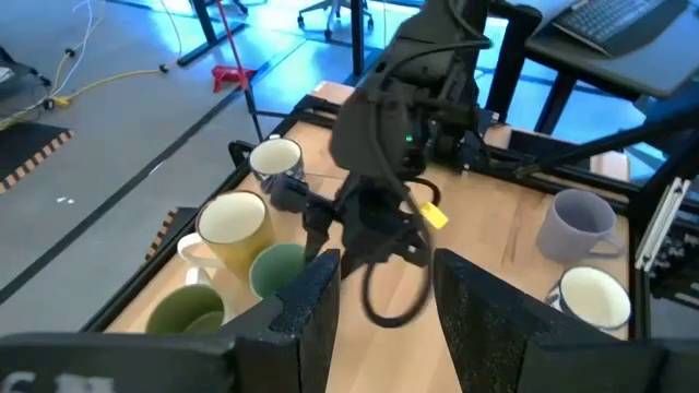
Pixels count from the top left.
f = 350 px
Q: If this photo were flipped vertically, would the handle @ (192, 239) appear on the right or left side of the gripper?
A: left
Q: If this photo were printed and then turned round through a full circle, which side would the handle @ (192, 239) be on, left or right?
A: left
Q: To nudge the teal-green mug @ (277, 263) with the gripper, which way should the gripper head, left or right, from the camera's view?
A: left
